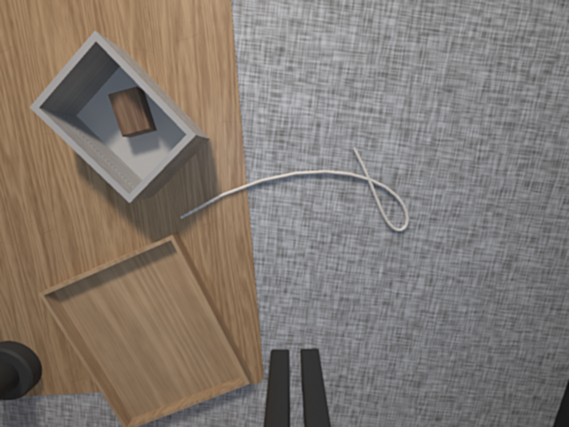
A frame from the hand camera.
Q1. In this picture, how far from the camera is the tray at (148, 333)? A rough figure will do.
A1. 43 cm

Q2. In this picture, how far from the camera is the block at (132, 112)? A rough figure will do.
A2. 36 cm

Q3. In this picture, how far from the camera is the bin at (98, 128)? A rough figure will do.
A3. 38 cm

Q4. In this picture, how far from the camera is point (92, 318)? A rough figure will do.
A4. 43 cm

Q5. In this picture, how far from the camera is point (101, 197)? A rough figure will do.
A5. 40 cm

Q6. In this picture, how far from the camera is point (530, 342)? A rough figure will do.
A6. 44 cm

